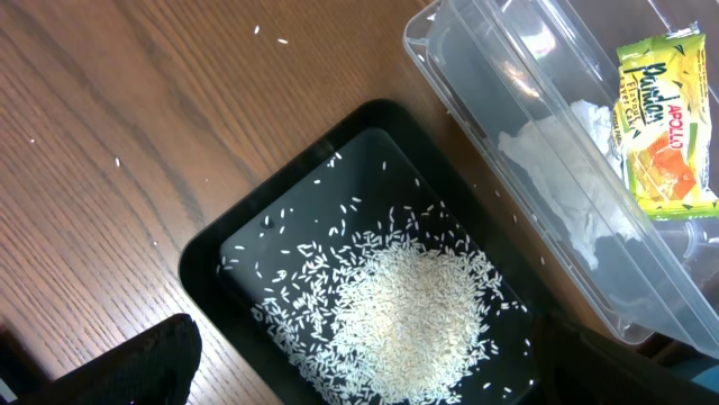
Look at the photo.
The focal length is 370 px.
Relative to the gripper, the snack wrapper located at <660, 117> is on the right.
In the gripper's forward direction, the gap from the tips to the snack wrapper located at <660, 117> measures 0.19 metres.
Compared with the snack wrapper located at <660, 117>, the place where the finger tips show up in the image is lower.
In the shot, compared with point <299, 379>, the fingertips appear higher.
